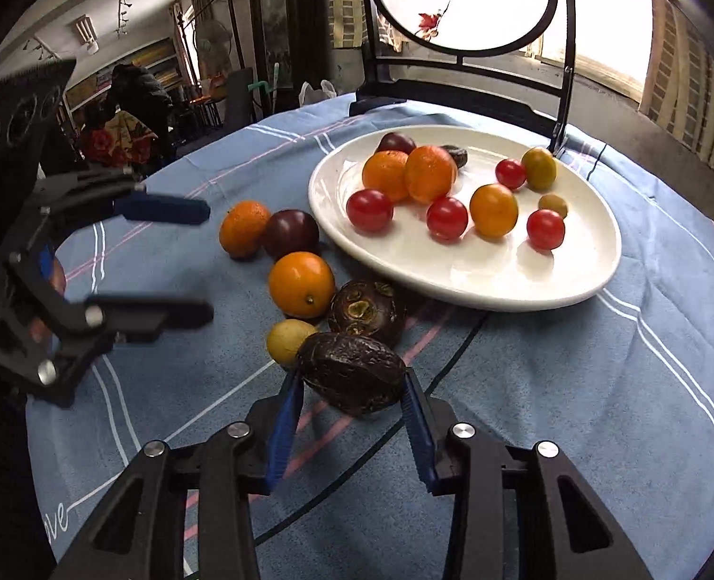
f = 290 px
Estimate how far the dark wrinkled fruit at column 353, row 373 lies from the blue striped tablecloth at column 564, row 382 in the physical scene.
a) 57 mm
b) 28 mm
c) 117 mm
c
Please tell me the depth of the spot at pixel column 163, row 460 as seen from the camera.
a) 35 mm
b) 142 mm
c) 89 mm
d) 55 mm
d
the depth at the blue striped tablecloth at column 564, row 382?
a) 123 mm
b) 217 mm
a
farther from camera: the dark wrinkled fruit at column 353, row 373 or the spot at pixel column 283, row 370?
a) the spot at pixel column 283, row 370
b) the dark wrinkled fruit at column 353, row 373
a
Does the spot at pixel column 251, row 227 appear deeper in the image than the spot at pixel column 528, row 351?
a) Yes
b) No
a
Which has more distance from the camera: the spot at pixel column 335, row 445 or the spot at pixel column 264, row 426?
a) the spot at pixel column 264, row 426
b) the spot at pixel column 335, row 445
b
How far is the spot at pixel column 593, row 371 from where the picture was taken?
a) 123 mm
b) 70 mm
a
